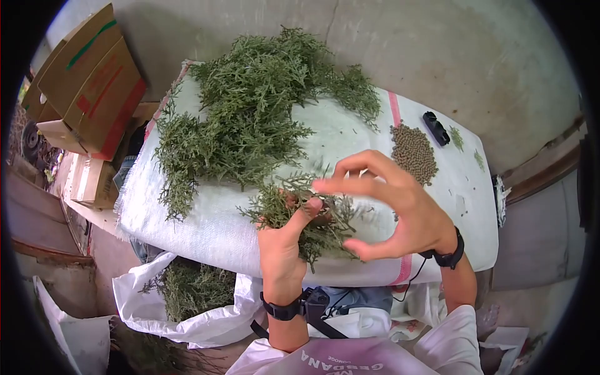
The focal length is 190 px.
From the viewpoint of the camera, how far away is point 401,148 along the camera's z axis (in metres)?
0.414

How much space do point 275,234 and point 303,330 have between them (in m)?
0.200

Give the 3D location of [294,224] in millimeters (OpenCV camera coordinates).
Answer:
(-6, 48, 220)

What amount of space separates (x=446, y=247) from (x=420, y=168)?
27.7 cm

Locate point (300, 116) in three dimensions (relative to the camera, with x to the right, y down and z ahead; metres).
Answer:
(0.003, -0.150, 0.416)

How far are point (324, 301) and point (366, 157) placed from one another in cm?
19.4

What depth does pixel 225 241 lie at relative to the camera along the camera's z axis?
0.969 ft

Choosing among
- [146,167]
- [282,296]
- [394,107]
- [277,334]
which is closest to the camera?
[282,296]

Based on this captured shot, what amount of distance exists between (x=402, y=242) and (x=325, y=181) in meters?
0.106

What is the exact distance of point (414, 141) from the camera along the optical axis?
1.407 ft

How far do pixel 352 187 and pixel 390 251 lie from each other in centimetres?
8.6

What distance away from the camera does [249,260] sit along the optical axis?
11.65 inches

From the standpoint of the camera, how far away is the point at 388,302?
1.367 ft

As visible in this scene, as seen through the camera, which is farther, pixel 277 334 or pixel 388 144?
pixel 388 144

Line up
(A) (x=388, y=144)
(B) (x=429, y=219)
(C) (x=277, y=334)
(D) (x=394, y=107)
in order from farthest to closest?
(D) (x=394, y=107), (A) (x=388, y=144), (C) (x=277, y=334), (B) (x=429, y=219)

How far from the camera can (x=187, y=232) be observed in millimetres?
291

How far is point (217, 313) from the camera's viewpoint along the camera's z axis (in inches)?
12.70

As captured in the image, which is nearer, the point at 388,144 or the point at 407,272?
the point at 407,272

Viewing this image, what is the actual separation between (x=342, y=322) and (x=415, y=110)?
61.4 centimetres

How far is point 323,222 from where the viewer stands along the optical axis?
240mm

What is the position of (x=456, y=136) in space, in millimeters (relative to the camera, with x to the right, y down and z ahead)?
(529, -158, 471)

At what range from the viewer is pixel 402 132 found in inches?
17.05

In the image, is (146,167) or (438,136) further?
(438,136)
